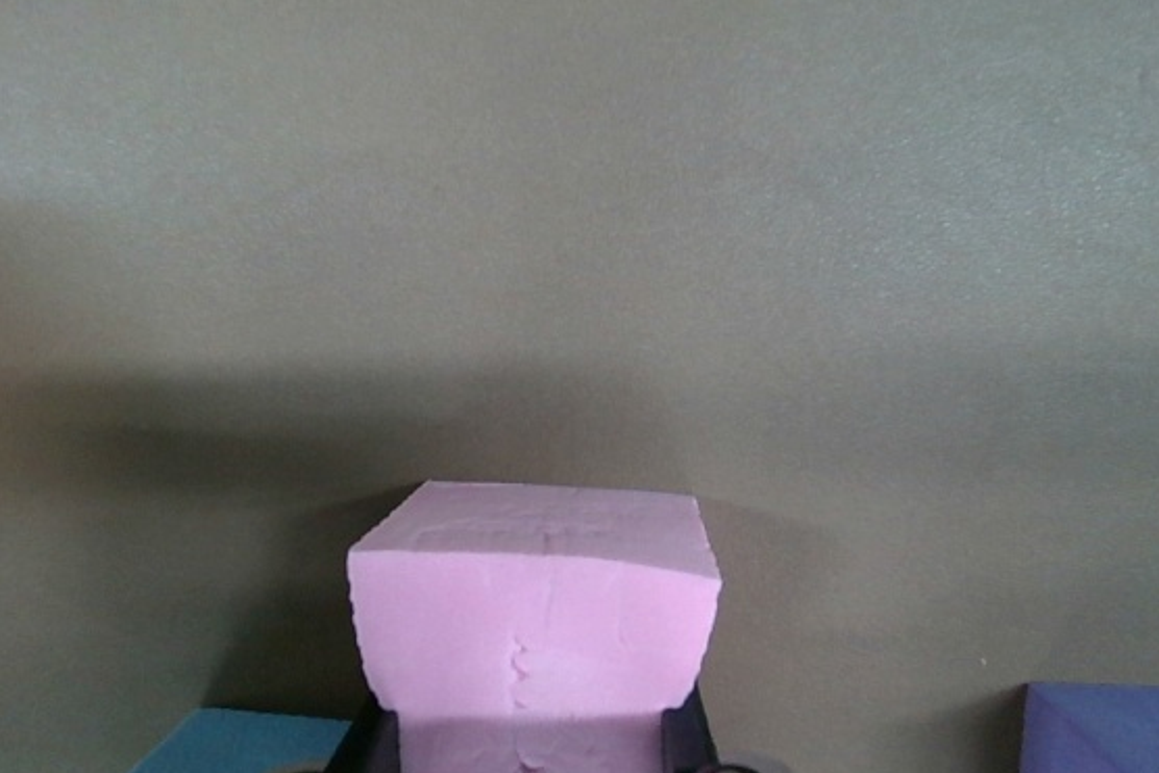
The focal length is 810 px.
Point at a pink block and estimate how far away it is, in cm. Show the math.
Position in the image: (534, 619)
Opposite edges: (368, 675), (684, 696)
Span in pixels = √((684 - 368)² + (696 - 675)²) = 317 px
Real span ≈ 5.3 cm
Depth = focal length · real span / span in pixels = 810 · 5.3 / 317 = 13.5 cm
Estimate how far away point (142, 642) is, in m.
0.20
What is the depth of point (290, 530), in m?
0.20
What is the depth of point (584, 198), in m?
0.18
